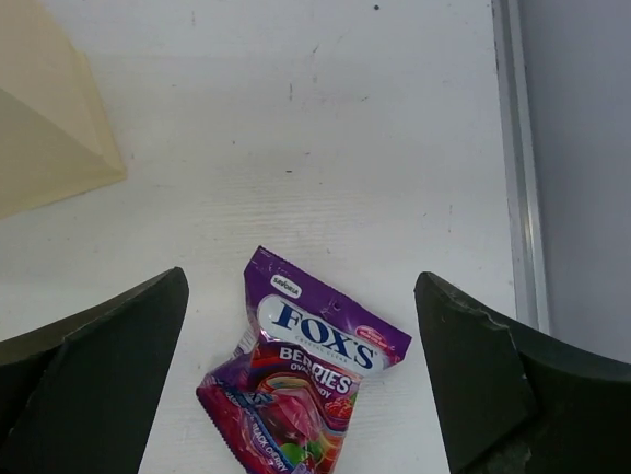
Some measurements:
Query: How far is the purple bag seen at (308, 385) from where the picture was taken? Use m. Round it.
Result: 0.30 m.
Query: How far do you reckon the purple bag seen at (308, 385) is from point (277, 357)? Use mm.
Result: 31 mm.
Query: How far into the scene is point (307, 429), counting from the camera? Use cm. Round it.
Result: 30 cm.
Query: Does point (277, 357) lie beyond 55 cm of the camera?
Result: No.
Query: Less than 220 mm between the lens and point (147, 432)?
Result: Yes.
